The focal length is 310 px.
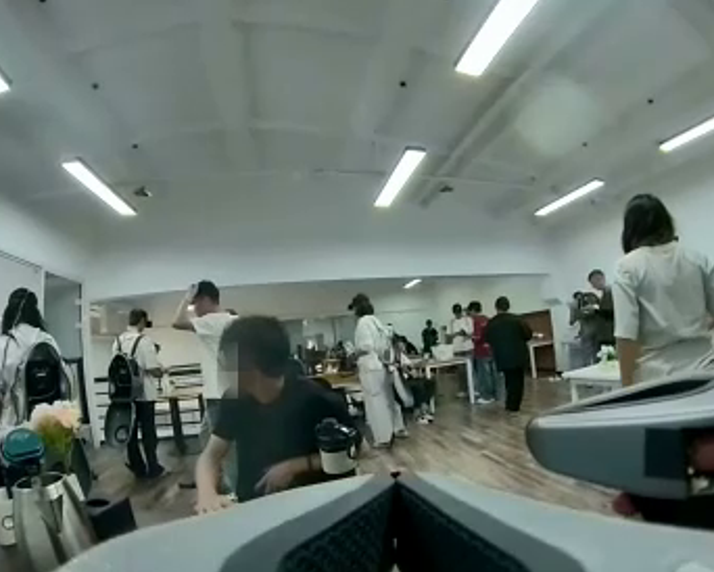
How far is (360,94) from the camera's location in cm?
321.6

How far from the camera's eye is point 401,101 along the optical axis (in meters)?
3.265

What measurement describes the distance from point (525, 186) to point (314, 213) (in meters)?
3.326

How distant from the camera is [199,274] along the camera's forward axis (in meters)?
4.529

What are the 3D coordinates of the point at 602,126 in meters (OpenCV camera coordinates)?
(2.980, -2.117, 3.094)

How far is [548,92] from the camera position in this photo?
2812 millimetres

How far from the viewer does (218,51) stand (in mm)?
2545

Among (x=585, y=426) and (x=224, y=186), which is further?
(x=224, y=186)

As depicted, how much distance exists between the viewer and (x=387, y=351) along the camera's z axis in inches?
131.34

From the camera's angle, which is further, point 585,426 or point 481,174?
point 481,174

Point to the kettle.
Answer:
[55, 518]

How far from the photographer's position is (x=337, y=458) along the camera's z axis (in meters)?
0.661

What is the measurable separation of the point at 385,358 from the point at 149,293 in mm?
3602

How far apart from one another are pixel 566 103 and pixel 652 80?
0.999 m

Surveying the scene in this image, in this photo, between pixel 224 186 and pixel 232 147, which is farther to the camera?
pixel 224 186

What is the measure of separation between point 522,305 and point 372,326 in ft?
12.923

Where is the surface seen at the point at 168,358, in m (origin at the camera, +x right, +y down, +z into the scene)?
(-3.506, 1.247, 5.383)

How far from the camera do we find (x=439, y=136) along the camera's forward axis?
3804 mm
